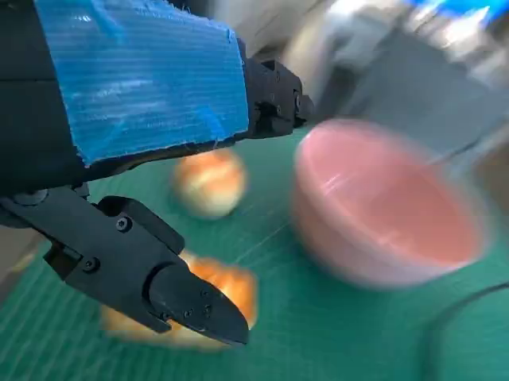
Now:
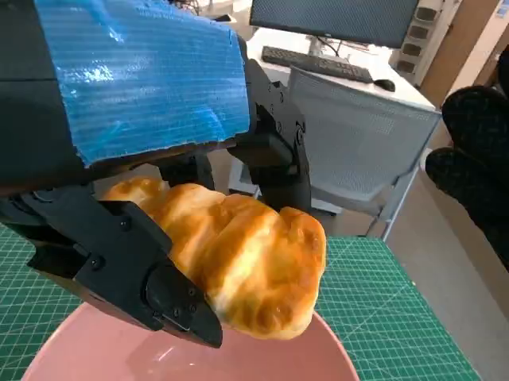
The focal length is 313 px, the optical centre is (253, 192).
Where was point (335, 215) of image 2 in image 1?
hidden
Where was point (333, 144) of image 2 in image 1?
[424, 92]
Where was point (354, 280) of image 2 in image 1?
hidden
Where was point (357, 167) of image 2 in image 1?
[441, 118]
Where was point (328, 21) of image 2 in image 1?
out of view
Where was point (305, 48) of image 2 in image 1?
out of view
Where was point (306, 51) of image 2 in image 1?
out of view
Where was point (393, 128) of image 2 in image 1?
[491, 85]
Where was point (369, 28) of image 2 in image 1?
out of view
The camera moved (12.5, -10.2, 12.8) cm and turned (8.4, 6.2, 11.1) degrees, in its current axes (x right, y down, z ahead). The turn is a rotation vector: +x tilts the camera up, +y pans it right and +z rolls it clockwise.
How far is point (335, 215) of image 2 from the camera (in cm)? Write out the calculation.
In image 1: hidden, so can't triangulate
Depth ≈ 144.6 cm
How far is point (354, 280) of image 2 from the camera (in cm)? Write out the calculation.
In image 1: hidden, so can't triangulate
Depth ≈ 38.8 cm
